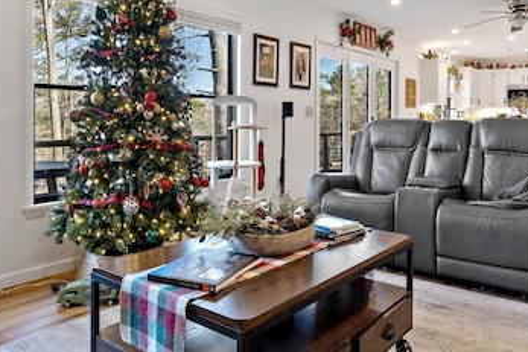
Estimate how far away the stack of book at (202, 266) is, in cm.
164.5
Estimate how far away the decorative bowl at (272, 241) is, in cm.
184.0
